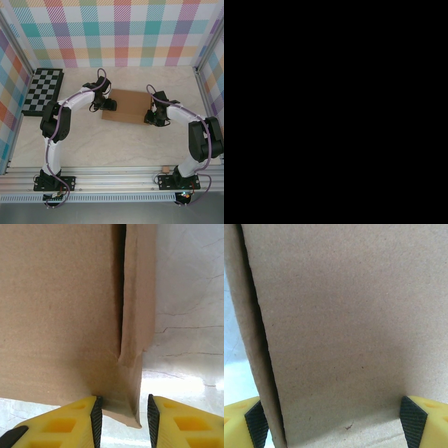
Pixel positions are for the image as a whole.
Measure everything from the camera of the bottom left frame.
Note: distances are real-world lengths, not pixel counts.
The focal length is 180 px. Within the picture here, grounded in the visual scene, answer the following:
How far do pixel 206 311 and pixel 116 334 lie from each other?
0.052 metres

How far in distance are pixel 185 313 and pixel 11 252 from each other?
3.92 inches

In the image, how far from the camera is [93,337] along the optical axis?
90mm

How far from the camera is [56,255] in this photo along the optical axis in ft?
0.293

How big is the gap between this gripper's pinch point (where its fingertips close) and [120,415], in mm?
11

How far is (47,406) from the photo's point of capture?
0.161 meters

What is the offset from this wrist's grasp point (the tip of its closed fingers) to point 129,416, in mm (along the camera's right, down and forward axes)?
(3, 8, 5)

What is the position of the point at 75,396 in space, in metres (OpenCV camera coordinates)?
(-0.021, 0.035, 0.106)

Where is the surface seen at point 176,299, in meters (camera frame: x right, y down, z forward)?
(0.036, -0.021, 0.100)

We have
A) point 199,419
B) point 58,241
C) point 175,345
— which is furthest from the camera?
point 175,345

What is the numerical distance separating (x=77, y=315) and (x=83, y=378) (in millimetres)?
34

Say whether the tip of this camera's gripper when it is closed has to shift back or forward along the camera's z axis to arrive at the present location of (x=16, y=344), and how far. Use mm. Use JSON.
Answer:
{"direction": "forward", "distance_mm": 21}

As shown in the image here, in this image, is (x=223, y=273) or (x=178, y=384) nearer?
(x=223, y=273)

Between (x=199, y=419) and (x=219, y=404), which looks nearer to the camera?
(x=199, y=419)

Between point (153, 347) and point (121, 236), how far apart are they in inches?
2.51

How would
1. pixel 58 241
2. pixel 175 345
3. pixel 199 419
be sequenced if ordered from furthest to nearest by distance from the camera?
pixel 175 345, pixel 58 241, pixel 199 419

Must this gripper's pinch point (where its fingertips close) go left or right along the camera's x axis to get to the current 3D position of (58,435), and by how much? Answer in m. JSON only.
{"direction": "left", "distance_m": 0.024}

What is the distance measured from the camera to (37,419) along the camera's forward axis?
0.224 feet

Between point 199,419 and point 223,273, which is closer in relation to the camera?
point 199,419

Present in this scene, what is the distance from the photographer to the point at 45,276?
0.308ft

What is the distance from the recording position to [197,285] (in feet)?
0.309

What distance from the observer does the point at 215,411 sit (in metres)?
0.110

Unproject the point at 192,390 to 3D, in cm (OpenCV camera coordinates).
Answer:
(5.1, 3.4, 11.2)

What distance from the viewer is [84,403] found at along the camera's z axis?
0.265 feet

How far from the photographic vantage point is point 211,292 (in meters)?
0.093

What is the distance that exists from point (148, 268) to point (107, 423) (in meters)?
0.118
